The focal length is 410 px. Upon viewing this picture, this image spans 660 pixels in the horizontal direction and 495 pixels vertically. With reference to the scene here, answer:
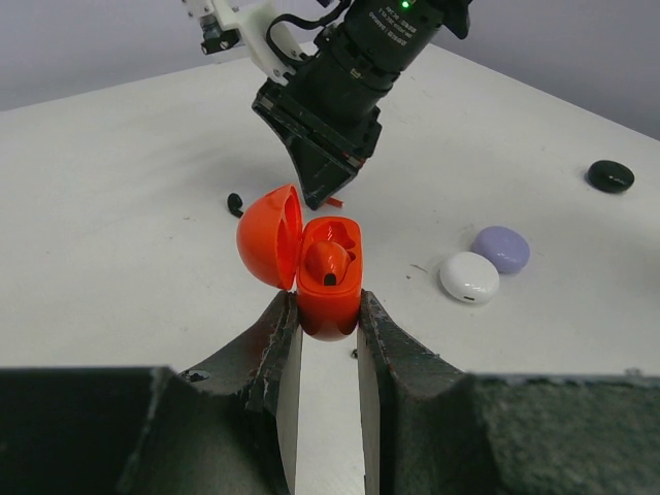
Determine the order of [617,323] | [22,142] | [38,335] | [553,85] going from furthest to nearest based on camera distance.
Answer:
[553,85] > [22,142] > [617,323] > [38,335]

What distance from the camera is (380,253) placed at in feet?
1.206

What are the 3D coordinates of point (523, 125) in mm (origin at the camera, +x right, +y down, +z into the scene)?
(275, -180, 572)

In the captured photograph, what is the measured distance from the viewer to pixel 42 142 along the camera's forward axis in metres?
0.435

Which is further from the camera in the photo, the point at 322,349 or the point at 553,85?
the point at 553,85

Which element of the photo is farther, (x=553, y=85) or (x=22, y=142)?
(x=553, y=85)

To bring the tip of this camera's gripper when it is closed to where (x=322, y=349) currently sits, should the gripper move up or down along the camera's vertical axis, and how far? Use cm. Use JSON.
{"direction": "down", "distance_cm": 5.3}

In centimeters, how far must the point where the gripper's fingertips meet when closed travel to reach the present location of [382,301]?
18.7

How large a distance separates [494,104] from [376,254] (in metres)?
0.394

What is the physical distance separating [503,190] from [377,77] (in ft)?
0.803

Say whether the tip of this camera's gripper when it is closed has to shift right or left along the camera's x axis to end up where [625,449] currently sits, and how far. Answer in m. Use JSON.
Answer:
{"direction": "right", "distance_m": 0.022}

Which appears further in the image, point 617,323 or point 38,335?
point 617,323

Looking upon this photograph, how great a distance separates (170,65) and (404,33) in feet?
1.532

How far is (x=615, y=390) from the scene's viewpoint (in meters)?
0.033

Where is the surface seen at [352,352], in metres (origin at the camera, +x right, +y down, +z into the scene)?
(0.016, 0.073, 0.295)

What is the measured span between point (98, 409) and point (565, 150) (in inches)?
24.41

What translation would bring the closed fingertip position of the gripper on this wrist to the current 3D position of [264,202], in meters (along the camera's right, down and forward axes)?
(-0.021, -0.033, -0.021)

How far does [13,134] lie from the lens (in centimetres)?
44.0

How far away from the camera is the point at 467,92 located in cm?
63.3

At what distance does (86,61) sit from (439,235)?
49.9 centimetres

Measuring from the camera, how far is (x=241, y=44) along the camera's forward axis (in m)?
0.297

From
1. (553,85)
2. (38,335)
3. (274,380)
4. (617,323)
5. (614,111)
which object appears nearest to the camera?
(274,380)

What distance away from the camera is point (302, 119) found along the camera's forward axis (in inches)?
12.07

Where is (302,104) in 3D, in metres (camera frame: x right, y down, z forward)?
(-0.021, -0.109, 0.300)

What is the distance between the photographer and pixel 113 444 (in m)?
0.031

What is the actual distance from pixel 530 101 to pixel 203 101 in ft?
1.621

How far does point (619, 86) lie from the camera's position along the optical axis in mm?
617
